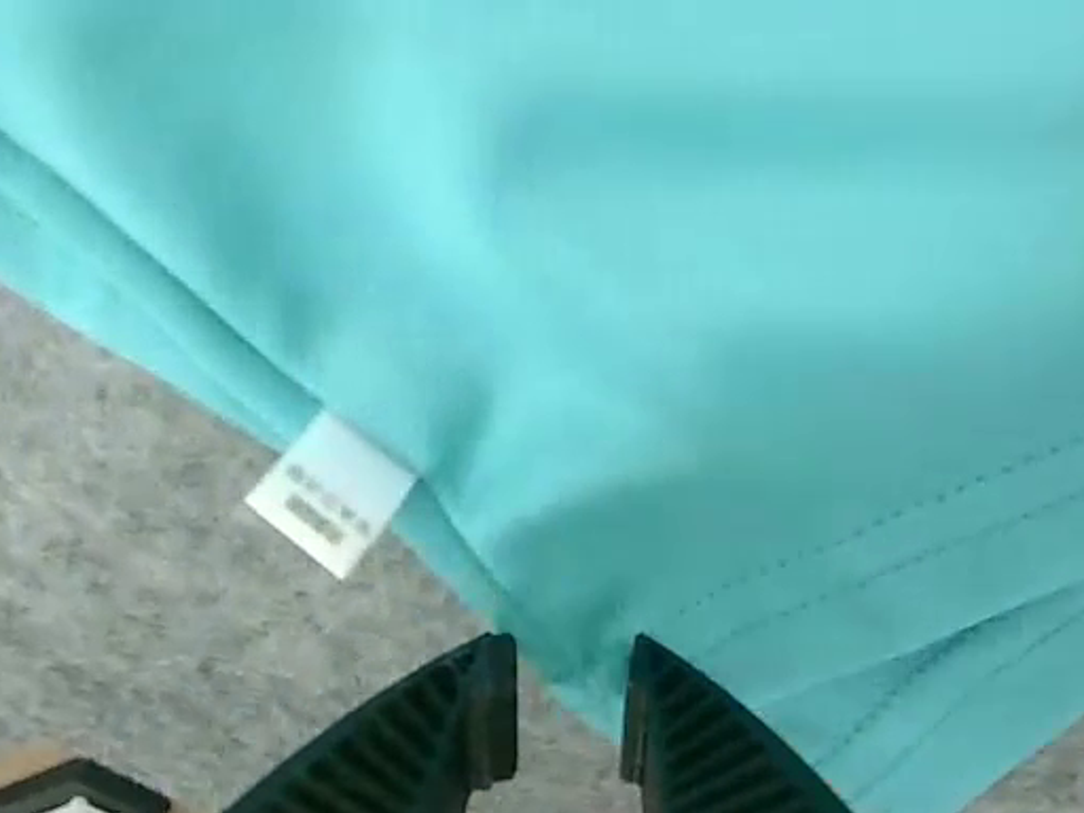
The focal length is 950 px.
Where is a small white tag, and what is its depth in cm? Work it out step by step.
Pixel: (331, 494)
Opposite edges: (285, 454), (382, 532)
Size in pixels = √((382 - 285)² + (532 - 454)²) = 124 px
Real size ≈ 1.6 cm
Distance = focal length · real size / size in pixels = 950 · 1.6 / 124 = 12.3 cm
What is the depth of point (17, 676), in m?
0.158
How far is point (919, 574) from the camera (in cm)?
12.6
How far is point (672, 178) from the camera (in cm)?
10.4
